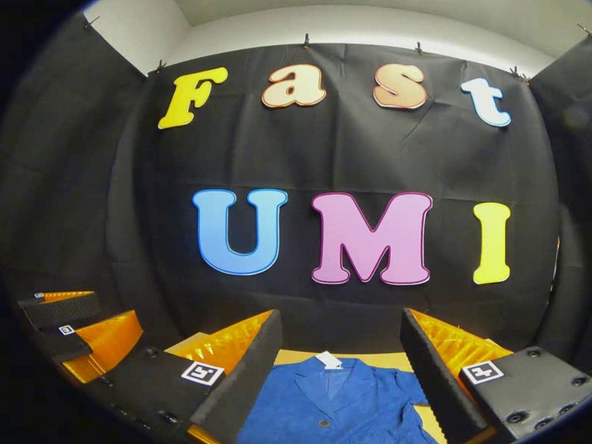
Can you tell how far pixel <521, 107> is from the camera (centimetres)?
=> 58.1
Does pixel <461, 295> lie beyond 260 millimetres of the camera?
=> yes
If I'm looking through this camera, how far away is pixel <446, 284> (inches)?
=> 25.3
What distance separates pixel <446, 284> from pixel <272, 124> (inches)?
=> 33.9
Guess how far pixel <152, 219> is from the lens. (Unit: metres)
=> 0.801
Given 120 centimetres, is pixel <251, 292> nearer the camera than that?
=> yes
